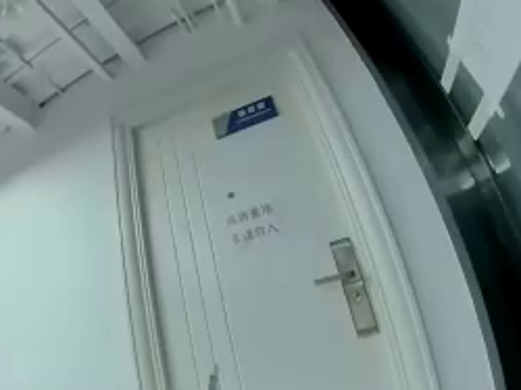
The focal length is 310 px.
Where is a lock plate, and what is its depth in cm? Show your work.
Position in the image: (349, 286)
Endpoints: (340, 241), (369, 333)
Span in the image = √((369 - 340)² + (333 - 241)²) = 96 px
Actual span ≈ 32.1 cm
Depth = focal length · actual span / span in the image = 310 · 32.1 / 96 = 103.7 cm
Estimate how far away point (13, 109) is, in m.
1.682
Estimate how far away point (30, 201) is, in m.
1.659
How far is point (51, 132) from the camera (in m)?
1.743
